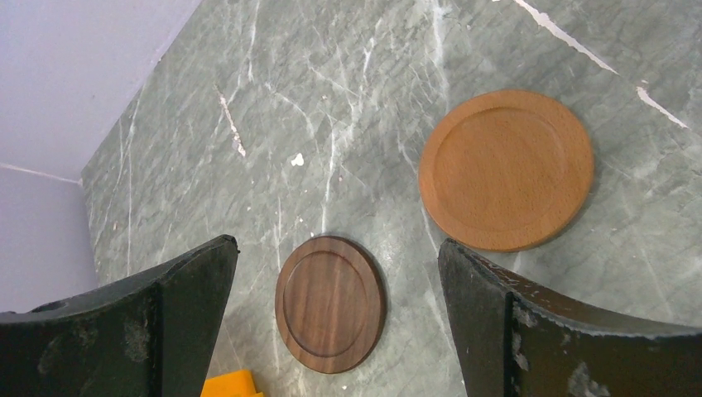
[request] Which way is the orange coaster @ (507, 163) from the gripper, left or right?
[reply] Right
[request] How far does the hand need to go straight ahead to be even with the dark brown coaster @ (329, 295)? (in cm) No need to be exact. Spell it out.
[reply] Two centimetres
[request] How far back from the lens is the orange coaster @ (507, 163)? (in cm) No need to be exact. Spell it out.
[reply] Nineteen centimetres
